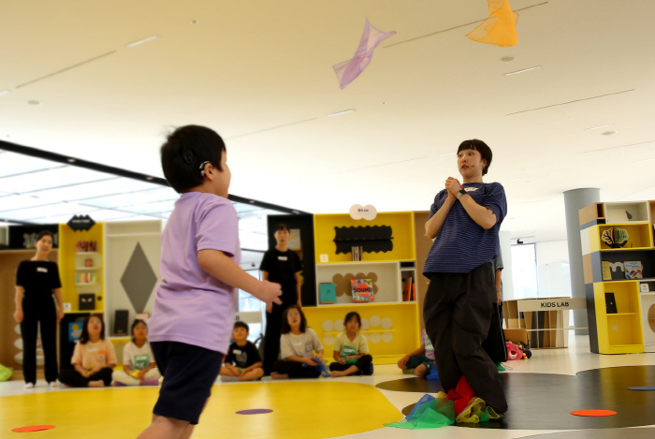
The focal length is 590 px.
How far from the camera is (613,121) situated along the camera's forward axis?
331 inches

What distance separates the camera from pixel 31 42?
5.36 metres

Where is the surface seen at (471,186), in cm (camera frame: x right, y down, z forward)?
(70, -16, 287)

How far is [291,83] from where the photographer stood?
21.7ft

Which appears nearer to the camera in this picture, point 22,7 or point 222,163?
point 222,163

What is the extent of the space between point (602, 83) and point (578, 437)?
5820 mm

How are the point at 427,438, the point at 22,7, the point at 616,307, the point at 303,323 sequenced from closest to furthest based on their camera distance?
the point at 427,438 → the point at 22,7 → the point at 303,323 → the point at 616,307

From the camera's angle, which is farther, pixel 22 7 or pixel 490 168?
pixel 490 168

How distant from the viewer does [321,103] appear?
7.29m

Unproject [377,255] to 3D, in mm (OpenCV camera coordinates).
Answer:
(645, 458, 7547)

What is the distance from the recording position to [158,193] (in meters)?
11.7

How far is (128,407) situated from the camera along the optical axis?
397cm

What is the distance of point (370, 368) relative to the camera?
18.8ft

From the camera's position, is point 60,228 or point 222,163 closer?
point 222,163

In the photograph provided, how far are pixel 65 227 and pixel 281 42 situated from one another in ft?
13.2

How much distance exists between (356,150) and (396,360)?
3623mm

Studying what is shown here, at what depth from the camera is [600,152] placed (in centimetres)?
1002

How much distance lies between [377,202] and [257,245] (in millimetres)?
4896

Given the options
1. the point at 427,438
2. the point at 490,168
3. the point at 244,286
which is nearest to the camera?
the point at 244,286

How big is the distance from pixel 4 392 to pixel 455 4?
5397 millimetres

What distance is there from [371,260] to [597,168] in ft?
20.1

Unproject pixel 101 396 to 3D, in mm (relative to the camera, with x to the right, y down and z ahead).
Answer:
(-1868, 1462, 4844)

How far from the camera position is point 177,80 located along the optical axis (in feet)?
20.9
